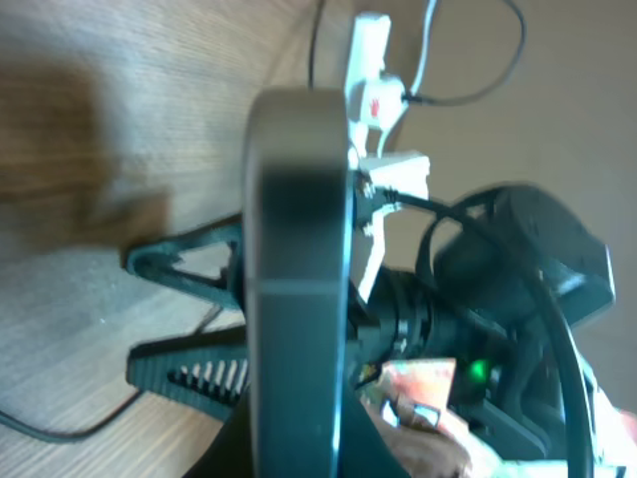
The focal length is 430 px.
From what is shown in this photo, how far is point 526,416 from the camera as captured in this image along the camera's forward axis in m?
0.237

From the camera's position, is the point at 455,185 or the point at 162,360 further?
the point at 455,185

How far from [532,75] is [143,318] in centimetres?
80.7

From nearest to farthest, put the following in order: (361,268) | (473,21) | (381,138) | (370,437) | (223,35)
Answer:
(370,437), (361,268), (223,35), (381,138), (473,21)

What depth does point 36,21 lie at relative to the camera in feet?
0.469

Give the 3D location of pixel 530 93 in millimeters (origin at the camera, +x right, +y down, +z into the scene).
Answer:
(389, -267, 799)

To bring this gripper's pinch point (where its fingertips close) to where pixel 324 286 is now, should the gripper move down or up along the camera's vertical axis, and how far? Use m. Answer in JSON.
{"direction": "up", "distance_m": 0.028}

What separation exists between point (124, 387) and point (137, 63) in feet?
0.619

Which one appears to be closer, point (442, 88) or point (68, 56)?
point (68, 56)

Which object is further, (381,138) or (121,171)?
(381,138)

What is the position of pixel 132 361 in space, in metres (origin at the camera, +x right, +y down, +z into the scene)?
(-0.072, 0.047, 0.162)

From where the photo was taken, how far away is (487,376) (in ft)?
0.796

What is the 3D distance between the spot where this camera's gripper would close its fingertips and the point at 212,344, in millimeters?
81

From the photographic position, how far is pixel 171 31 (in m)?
0.203

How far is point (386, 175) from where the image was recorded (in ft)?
0.622

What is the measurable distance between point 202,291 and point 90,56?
0.436 feet

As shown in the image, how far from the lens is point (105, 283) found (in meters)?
0.217

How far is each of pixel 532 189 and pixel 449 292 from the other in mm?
66

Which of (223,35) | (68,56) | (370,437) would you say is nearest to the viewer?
(370,437)

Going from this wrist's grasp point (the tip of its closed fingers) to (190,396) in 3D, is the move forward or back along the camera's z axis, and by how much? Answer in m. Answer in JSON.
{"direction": "forward", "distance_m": 0.077}

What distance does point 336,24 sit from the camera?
15.19 inches

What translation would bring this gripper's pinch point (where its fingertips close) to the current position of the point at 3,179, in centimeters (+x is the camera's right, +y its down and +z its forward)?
(-10.9, -5.5, 5.5)

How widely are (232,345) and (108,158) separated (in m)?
0.102

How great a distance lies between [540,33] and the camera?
77.0 centimetres

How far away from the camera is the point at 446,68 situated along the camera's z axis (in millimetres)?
844

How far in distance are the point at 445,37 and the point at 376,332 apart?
798 mm

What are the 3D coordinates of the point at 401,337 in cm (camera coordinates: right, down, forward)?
(4.3, 5.1, 22.3)
